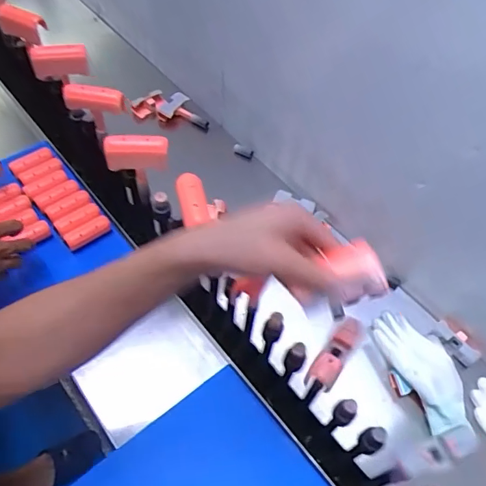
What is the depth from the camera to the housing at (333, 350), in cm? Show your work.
Edge pixels: (348, 317), (306, 385)
Real span across the line of sight ~ 7.6 cm
Span in the image = sqrt((348 - 306)**2 + (385 - 317)**2) = 80 px
Focal length ~ 460 px
Depth = focal length * real span / span in the image = 460 * 7.6 / 80 = 43.7 cm
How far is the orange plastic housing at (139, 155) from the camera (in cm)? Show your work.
Edge pixels: (103, 153), (168, 151)
Real span across the line of sight ~ 7.9 cm
Span in the image = sqrt((168 - 103)**2 + (153 - 151)**2) = 65 px
Depth = focal length * real span / span in the image = 460 * 7.9 / 65 = 55.9 cm
